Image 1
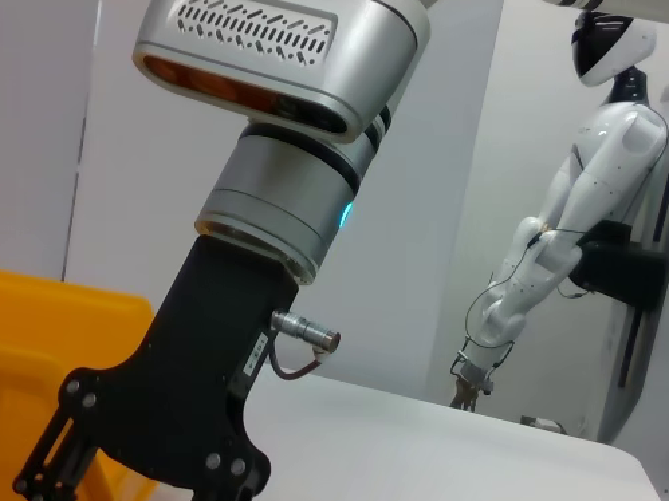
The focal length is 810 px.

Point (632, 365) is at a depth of 2007 millimeters.
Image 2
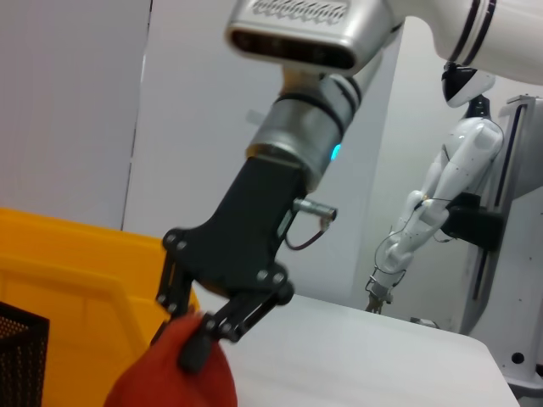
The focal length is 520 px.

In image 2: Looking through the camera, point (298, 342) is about 623 millimeters away.
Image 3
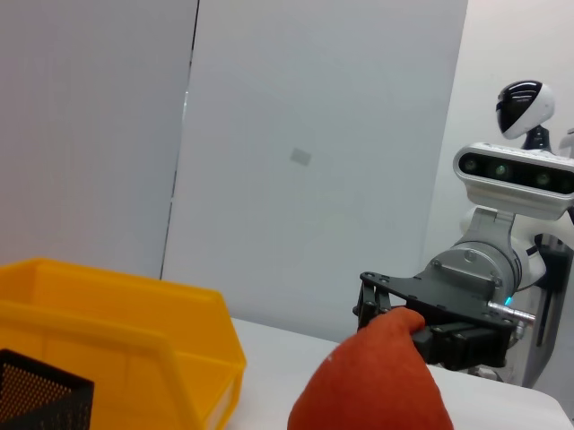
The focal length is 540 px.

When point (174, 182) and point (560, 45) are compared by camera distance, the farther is point (560, 45).
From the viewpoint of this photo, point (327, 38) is 823 millimeters away.
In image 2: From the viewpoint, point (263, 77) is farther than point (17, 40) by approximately 263 millimeters.
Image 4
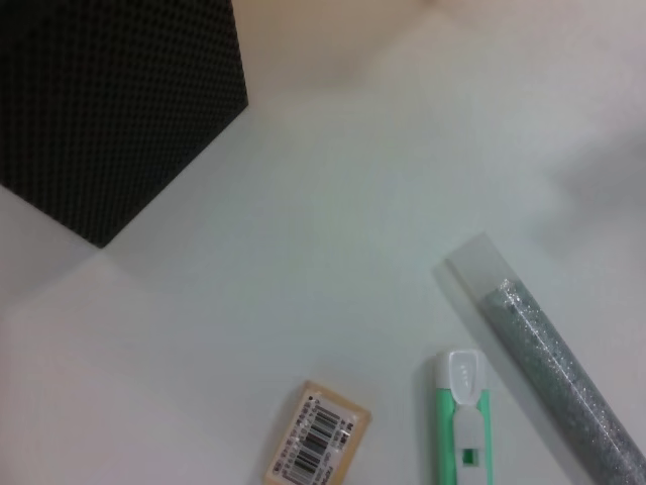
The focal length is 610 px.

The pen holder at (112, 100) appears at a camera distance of 146 millimeters.
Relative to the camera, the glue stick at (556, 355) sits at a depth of 193 millimeters.
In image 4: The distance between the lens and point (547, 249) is 210 millimeters.
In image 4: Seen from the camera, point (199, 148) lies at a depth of 208 millimeters.
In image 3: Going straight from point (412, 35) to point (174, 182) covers 430 millimeters.
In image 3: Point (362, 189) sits 829 millimeters from the camera.
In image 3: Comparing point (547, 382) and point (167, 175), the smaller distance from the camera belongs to point (167, 175).
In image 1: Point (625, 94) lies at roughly 1999 millimeters from the camera.
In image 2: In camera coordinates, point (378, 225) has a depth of 2570 millimeters.
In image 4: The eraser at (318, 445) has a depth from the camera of 183 millimeters.
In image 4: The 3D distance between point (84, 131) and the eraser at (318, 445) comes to 108 millimeters.
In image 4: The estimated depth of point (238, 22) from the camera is 222 millimeters.
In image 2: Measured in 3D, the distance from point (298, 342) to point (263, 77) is 428 millimeters.
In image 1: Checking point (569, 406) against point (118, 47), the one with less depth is point (118, 47).
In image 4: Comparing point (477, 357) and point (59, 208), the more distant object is point (477, 357).
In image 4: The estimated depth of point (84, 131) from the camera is 146 millimeters.
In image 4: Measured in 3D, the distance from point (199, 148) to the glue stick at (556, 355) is 133 millimeters.
